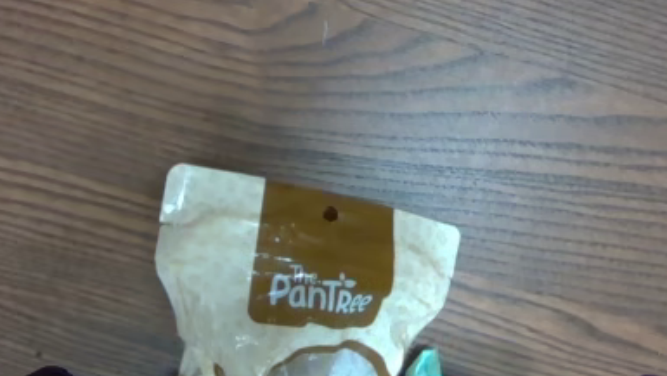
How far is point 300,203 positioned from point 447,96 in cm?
10.3

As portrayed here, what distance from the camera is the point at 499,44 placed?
0.303 metres

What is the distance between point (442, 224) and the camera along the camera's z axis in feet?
0.990

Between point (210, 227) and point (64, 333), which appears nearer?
point (210, 227)

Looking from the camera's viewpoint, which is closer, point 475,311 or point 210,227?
point 210,227

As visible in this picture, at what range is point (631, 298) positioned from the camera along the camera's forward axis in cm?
30.7

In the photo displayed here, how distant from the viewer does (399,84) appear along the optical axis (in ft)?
0.989

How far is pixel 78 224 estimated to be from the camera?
0.298 meters

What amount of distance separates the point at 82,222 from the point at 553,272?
10.03 inches

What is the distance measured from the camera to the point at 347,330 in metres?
0.261

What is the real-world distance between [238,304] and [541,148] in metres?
0.181

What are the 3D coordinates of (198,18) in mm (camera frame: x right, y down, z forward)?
(-70, -88, 298)

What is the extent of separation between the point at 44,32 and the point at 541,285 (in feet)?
0.973

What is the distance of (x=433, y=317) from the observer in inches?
11.94

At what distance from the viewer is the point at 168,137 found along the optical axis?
299 mm

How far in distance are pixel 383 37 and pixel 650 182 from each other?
16.8 centimetres

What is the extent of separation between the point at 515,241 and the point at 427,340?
7.2 cm

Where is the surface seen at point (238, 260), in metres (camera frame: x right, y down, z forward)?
(-0.041, 0.032, 0.247)

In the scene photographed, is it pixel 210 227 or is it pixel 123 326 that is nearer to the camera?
pixel 210 227

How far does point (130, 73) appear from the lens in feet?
0.977

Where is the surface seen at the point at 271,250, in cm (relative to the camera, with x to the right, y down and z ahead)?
(-2.7, 2.8, 25.1)
